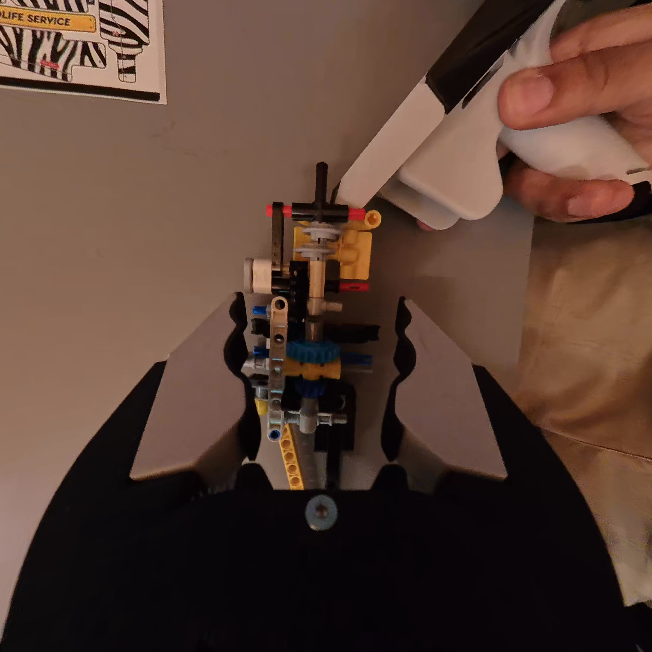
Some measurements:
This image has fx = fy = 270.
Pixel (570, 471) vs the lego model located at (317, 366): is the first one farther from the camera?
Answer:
Yes
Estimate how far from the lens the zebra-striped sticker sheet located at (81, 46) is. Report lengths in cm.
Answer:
About 14.4 cm.
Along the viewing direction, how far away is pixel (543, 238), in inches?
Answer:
9.8 in.
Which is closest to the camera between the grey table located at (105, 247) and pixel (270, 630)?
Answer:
Pixel (270, 630) is closer.
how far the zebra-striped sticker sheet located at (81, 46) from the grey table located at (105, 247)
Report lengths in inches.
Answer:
The distance is about 4.1 in.
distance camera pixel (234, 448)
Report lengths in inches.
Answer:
That's 2.6 in.
